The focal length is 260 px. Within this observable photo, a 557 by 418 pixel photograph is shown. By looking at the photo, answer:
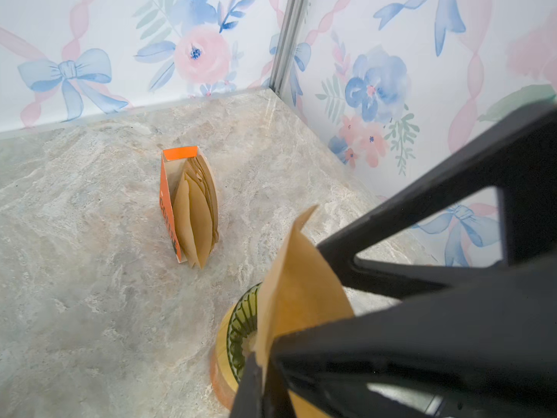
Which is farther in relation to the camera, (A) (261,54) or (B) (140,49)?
(A) (261,54)

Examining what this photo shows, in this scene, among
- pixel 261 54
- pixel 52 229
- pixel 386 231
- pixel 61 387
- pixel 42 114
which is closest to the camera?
pixel 386 231

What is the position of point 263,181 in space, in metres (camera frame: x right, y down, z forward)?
(-0.034, -0.053, 0.540)

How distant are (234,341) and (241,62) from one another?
669 millimetres

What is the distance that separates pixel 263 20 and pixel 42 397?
2.530ft

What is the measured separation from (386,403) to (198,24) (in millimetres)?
676

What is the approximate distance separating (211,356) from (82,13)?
1.827 ft

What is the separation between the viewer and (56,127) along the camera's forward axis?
47.8 cm

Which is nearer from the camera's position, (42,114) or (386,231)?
(386,231)

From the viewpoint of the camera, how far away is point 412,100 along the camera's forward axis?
0.538 meters

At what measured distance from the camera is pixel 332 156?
0.649m

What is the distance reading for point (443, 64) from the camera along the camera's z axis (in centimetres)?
48.1

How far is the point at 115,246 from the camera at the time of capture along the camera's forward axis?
37.8 cm

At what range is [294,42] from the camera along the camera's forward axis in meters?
0.714

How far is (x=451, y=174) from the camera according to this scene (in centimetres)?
8.2

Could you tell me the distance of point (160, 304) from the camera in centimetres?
35.0

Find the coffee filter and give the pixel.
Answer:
[301, 292]

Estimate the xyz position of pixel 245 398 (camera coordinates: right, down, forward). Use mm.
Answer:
(-9, 48, 68)
